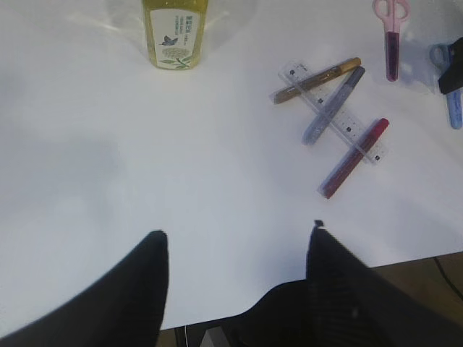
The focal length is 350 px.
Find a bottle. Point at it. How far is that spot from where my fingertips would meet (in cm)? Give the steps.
Where the fingertips would meet: at (238, 255), depth ≈ 12.0 cm
Bottle: at (174, 22), depth ≈ 31.9 cm
Ahead = object depth - fingertip depth = 31.9 - 12.0 = 19.9 cm
Right of the fingertips ≈ -5.3 cm
Down from the fingertips ≈ -15.6 cm
Distance = √(ahead² + right² + down²) = √(19.9² + (-5.3)² + (-15.6)²) = 25.8 cm
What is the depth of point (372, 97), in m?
0.470
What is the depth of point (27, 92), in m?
0.395
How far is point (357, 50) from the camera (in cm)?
47.8
